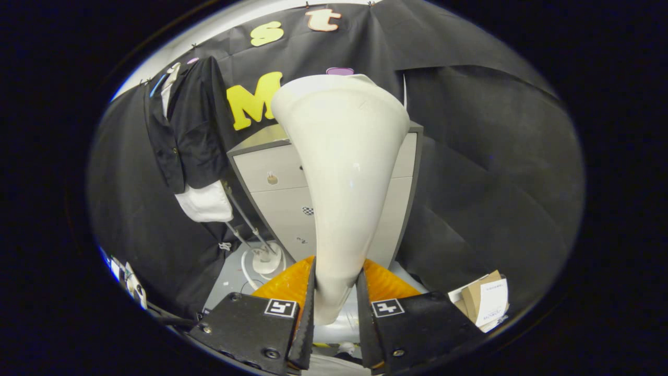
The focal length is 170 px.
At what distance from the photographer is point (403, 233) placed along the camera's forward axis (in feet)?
2.09

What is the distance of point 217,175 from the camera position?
45.8 centimetres

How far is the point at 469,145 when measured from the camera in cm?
44.4

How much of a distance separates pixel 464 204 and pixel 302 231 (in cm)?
66.4

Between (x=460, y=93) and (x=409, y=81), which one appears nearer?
(x=460, y=93)

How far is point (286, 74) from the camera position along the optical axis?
0.61 meters

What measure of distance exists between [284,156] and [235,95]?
0.65 metres

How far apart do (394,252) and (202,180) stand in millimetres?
889

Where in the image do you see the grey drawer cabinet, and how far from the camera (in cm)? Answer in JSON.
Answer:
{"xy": [274, 179], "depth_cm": 43.5}

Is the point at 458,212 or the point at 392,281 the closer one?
the point at 392,281

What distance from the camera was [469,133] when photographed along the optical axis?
423 mm

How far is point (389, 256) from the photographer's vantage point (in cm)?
76.1

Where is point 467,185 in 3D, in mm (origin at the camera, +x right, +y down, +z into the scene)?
(504, -21, 512)

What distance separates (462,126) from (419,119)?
0.27 metres

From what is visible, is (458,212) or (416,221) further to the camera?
(416,221)

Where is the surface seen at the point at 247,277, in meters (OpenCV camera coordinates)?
(-0.616, 0.673, 0.854)

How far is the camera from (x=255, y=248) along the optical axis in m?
1.04

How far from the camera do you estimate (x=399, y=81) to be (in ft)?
2.12

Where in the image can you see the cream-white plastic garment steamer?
[341, 172]
